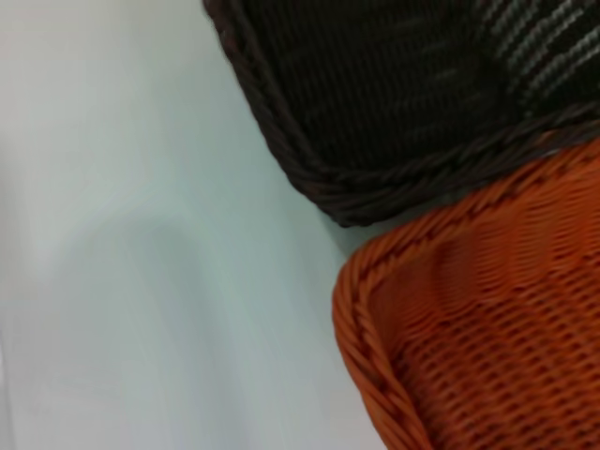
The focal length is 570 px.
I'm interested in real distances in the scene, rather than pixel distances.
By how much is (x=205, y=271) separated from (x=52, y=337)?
84mm

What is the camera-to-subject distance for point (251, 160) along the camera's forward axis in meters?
0.342

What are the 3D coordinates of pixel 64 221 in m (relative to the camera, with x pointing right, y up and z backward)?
(-0.135, 0.003, -0.319)

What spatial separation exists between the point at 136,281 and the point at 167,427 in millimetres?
78

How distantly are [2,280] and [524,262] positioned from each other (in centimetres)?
27.4

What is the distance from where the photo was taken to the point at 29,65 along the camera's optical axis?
35.4 cm

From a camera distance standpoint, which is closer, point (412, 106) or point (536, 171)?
point (536, 171)

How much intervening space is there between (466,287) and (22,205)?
0.246 m

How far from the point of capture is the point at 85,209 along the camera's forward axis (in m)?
0.322

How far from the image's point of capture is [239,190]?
1.097 ft

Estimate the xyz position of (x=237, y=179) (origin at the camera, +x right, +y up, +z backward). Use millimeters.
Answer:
(-41, 28, -337)

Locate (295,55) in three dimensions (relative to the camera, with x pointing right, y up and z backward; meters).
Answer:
(-0.007, 0.106, -0.354)

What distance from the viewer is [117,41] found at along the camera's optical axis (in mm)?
365

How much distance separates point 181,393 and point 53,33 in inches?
9.47

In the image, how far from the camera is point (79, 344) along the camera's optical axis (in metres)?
0.296

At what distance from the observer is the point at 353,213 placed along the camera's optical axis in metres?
0.230

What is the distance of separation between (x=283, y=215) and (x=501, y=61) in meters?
0.169

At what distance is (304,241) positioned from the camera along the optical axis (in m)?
0.326

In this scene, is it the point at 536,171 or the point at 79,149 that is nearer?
the point at 536,171

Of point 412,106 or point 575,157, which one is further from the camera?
point 412,106

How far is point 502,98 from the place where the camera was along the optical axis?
35.2cm
